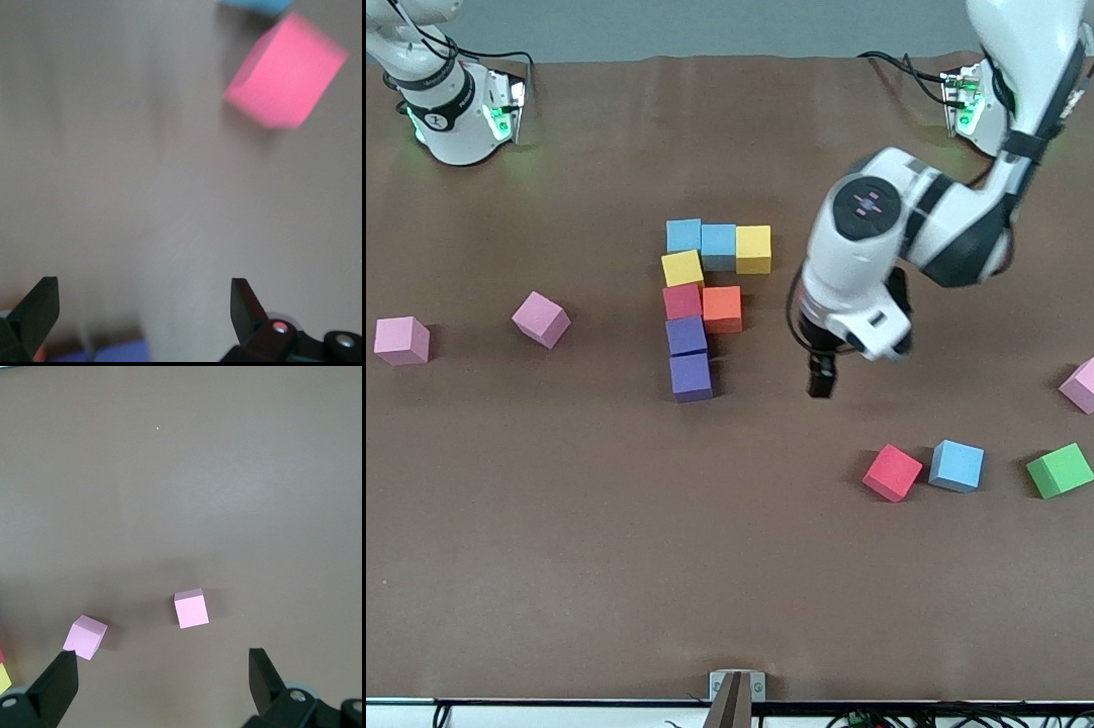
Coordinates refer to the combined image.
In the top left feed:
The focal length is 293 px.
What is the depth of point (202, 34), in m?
0.276
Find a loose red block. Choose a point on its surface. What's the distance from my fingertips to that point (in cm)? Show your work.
Where the fingertips would meet: pixel (144, 294), depth ~ 16.4 cm
Loose red block: pixel (286, 70), depth ~ 23.1 cm
Ahead = object depth - fingertip depth = 23.1 - 16.4 = 6.7 cm
Right of the fingertips ~ 10.8 cm
Down from the fingertips ~ -15.3 cm
Total distance = sqrt(ahead**2 + right**2 + down**2) = sqrt(6.7**2 + 10.8**2 + (-15.3)**2) = 19.9 cm
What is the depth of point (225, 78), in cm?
28.6
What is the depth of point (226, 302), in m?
0.333
